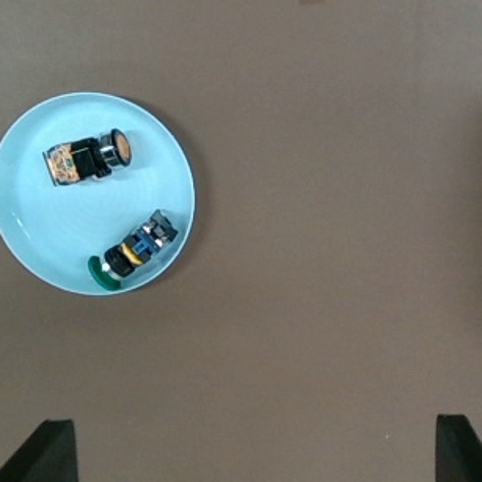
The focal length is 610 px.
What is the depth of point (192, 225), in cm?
56.0
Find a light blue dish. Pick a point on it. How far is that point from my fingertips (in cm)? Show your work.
Where the fingertips would meet: at (260, 428), depth ≈ 16.4 cm
Light blue dish: at (51, 226), depth ≈ 57.0 cm
Ahead = object depth − fingertip depth = 57.0 − 16.4 = 40.6 cm
Right of the fingertips ≈ -22.3 cm
Down from the fingertips ≈ -3.5 cm
Total distance = √(ahead² + right² + down²) = √(40.6² + (-22.3)² + (-3.5)²) = 46.5 cm
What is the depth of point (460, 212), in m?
0.561
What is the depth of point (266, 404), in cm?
59.6
